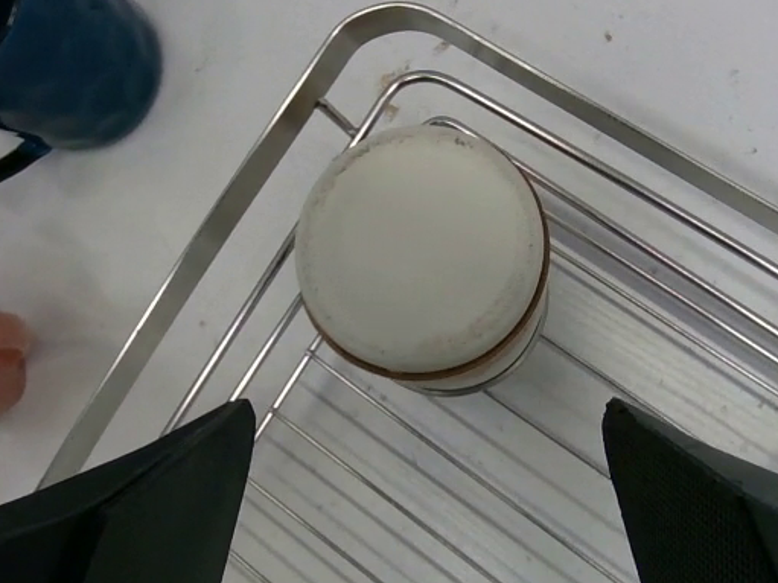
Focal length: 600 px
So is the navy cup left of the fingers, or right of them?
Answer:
Pretty sure it's left.
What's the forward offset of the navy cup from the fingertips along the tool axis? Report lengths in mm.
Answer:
About 135 millimetres, forward only.
